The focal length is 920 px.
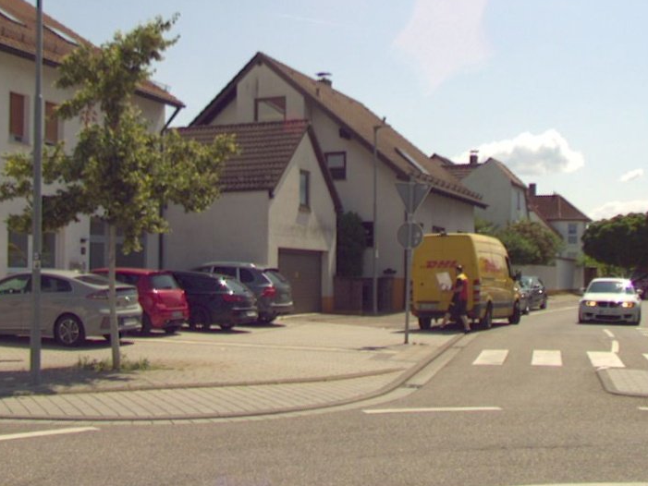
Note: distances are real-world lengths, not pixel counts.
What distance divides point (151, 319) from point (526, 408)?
36.7 ft

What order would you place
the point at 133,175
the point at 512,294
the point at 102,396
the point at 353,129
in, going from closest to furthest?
1. the point at 102,396
2. the point at 133,175
3. the point at 512,294
4. the point at 353,129

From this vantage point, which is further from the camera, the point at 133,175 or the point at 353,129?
the point at 353,129

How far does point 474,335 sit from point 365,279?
41.4 feet

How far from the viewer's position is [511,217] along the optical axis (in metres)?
56.0

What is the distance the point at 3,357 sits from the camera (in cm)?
1592

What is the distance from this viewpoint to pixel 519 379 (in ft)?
46.4

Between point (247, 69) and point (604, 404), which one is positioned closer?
point (604, 404)

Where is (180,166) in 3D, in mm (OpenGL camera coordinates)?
(-2196, 1123, -13910)

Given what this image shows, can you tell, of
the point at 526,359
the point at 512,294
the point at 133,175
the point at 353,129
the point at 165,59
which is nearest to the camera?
the point at 133,175

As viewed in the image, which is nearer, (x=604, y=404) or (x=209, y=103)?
(x=604, y=404)

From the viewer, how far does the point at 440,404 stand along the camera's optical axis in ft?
36.8

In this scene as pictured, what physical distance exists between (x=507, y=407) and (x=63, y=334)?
9.91 m

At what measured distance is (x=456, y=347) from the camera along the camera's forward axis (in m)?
20.3

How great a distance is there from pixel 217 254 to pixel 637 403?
1836 centimetres

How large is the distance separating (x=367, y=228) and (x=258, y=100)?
700 centimetres

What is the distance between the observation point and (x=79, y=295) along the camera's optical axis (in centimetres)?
1759

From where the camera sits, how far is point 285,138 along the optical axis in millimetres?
29834

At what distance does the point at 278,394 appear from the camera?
463 inches

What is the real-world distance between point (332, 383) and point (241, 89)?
26220 mm

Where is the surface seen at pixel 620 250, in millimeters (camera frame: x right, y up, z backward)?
(17569, -463, -57372)

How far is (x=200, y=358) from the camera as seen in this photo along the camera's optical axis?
15825mm

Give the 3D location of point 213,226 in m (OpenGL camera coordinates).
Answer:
(-3.46, 0.49, -28.22)
